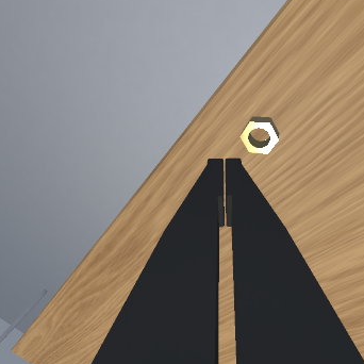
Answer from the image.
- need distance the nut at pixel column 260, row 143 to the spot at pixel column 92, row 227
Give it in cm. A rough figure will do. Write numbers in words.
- One hundred eighty-seven centimetres
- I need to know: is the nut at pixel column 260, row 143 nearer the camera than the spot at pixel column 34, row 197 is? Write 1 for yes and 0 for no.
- 1
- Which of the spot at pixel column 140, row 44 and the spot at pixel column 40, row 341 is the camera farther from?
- The spot at pixel column 140, row 44
